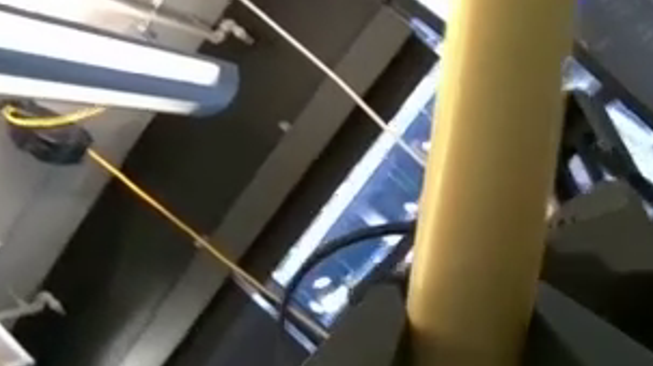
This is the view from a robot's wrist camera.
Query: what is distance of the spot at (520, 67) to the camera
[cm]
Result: 8.3 centimeters
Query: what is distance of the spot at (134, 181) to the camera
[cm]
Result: 363.7 centimeters
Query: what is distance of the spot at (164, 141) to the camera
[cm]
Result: 359.4 centimeters
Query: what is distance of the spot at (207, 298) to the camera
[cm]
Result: 356.6 centimeters
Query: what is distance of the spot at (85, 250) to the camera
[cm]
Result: 365.8 centimeters
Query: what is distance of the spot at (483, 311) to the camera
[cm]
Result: 9.3 centimeters
